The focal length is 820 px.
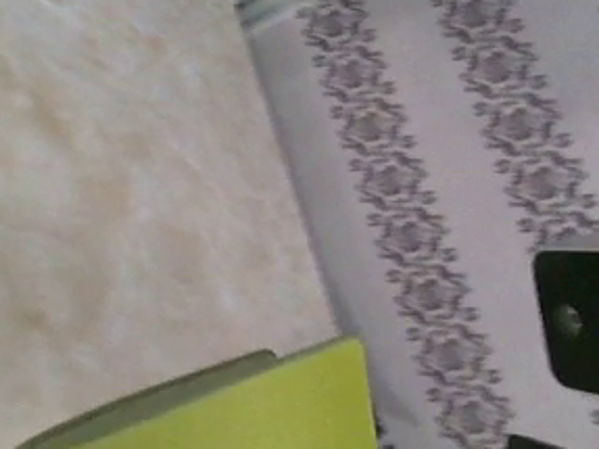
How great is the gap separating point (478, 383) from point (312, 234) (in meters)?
0.219

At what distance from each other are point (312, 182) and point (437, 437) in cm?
28.1

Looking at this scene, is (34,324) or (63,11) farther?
(63,11)

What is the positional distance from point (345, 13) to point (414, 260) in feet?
0.881

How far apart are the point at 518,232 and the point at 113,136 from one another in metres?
0.399

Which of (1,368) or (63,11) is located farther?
(63,11)

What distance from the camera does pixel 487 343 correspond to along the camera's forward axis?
0.755 metres

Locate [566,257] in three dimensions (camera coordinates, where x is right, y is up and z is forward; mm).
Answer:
(71, -9, 223)

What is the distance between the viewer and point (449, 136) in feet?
2.617

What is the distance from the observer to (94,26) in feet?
1.829

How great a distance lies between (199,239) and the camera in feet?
1.884

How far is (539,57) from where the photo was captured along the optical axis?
2.529ft

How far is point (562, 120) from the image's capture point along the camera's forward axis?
75.3 centimetres

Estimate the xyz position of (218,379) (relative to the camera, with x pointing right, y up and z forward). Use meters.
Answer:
(-0.016, -0.031, 0.163)

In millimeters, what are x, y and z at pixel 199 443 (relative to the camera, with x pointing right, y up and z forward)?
(-19, -41, 153)

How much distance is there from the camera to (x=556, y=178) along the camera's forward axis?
0.749m

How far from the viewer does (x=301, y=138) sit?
0.865 meters

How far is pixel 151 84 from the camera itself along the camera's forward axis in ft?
1.968

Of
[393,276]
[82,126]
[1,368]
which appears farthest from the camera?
[393,276]

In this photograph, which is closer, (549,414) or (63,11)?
(63,11)

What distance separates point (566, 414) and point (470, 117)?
284mm

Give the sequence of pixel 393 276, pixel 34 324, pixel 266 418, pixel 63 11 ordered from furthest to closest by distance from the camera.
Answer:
1. pixel 393 276
2. pixel 63 11
3. pixel 34 324
4. pixel 266 418

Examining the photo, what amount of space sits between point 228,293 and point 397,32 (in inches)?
15.00
